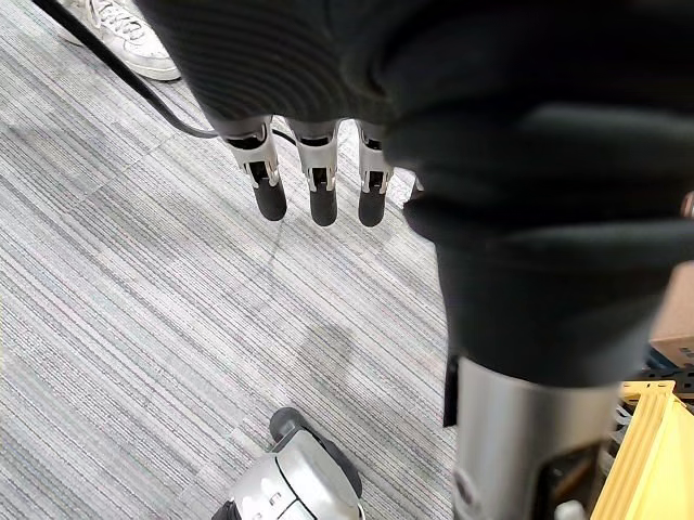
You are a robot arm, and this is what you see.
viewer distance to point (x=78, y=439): 48.9 cm
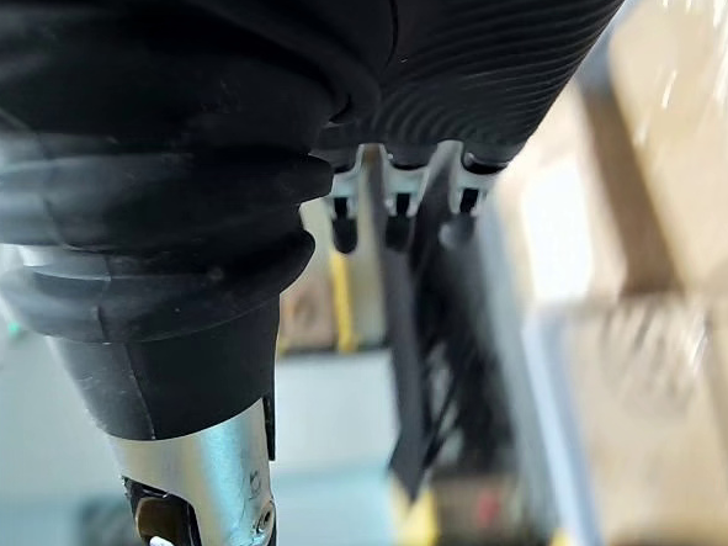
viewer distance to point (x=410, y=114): 7.7 cm
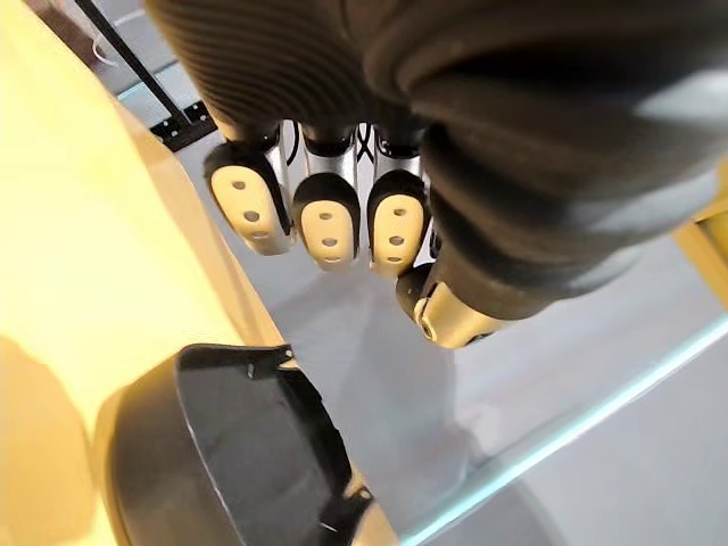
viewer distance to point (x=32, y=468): 10.3 cm
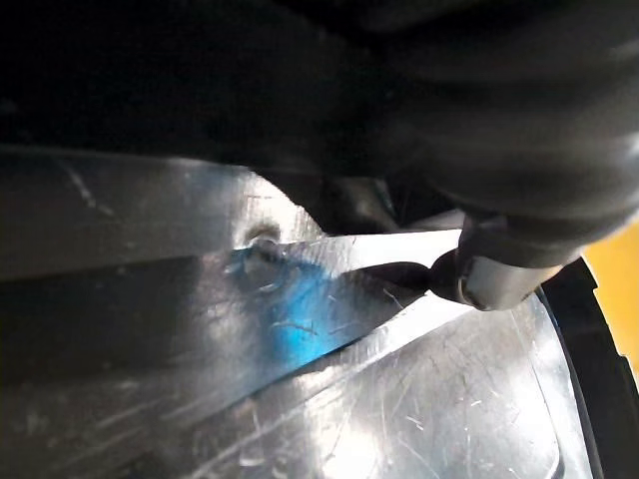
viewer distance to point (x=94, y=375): 6.0 cm
